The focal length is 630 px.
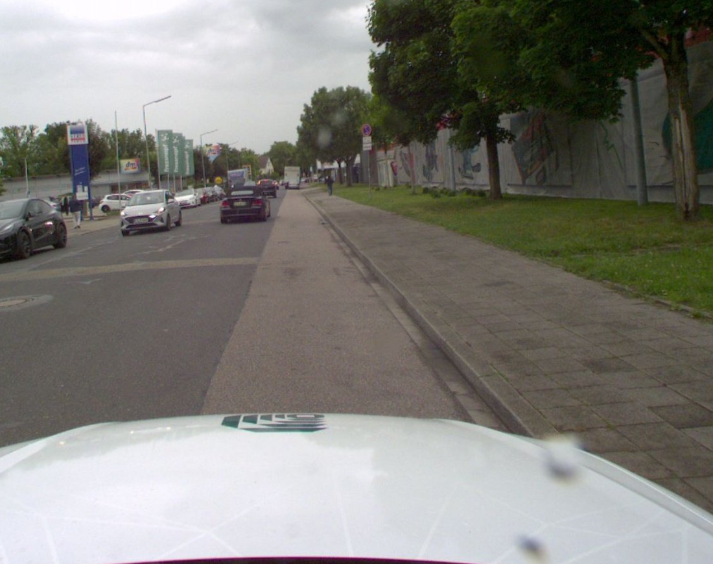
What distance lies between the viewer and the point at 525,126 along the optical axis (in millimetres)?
23463

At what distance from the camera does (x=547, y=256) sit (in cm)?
939

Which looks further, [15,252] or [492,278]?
[15,252]

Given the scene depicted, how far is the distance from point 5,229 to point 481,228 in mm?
11290

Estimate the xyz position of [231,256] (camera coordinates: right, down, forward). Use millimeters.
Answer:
(-2548, -487, 12396)

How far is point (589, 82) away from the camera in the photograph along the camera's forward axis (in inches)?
463

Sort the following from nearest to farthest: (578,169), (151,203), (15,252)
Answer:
(15,252) → (578,169) → (151,203)

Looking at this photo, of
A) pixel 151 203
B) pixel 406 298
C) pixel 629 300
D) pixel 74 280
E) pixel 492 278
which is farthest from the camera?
pixel 151 203

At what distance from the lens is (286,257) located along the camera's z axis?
12.2 metres

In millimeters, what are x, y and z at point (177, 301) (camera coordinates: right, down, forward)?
(-2288, 245, 7813)

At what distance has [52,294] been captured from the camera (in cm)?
884

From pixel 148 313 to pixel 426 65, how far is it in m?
13.4

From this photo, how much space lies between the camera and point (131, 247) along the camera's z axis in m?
15.5

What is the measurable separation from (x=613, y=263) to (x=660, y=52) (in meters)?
5.39

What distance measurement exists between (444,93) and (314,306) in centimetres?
1518

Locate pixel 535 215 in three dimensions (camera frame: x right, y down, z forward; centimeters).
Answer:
(395, -157, 1499)

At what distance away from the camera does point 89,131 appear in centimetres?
4126

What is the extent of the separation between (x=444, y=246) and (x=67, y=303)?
6.48 metres

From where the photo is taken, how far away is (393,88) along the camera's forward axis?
65.0ft

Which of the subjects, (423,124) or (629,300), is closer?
(629,300)

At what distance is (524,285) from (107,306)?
5.02 metres

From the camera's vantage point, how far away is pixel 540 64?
1118 cm

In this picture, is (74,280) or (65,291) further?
(74,280)
